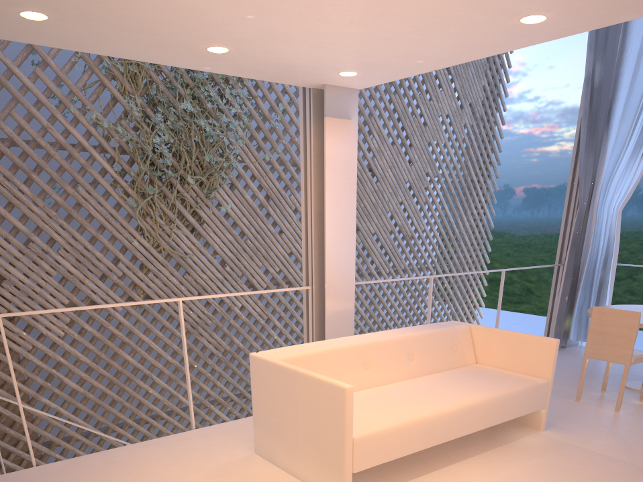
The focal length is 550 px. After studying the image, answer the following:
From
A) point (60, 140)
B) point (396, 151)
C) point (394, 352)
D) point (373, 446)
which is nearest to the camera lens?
point (373, 446)

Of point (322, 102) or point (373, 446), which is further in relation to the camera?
point (322, 102)

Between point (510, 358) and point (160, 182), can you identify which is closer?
point (510, 358)

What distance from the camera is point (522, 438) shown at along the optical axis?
1.90 metres

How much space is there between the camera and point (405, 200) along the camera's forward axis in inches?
199

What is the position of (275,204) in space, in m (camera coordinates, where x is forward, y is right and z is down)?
(4.13, -0.31, -0.22)

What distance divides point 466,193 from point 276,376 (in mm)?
4369

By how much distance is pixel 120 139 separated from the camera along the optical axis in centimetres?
338

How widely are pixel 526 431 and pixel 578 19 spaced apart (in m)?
1.24

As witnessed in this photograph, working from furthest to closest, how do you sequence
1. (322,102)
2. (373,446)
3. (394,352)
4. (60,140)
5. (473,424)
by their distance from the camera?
1. (60,140)
2. (322,102)
3. (394,352)
4. (473,424)
5. (373,446)

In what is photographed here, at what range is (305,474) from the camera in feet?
5.06

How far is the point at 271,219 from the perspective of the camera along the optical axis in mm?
5650

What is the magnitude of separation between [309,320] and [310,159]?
59 centimetres

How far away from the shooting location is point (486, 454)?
5.77 feet

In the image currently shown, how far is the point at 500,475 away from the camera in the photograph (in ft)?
5.22

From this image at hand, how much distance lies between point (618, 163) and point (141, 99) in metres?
2.57

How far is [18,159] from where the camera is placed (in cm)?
302

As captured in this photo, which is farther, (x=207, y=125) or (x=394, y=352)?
(x=207, y=125)

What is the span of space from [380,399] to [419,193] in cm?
365

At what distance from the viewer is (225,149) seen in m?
3.82

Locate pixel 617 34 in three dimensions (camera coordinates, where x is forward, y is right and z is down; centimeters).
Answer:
(333, 148, -95)

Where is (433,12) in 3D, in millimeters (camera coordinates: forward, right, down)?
(1519, 251, -472)

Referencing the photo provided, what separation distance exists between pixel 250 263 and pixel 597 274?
216cm
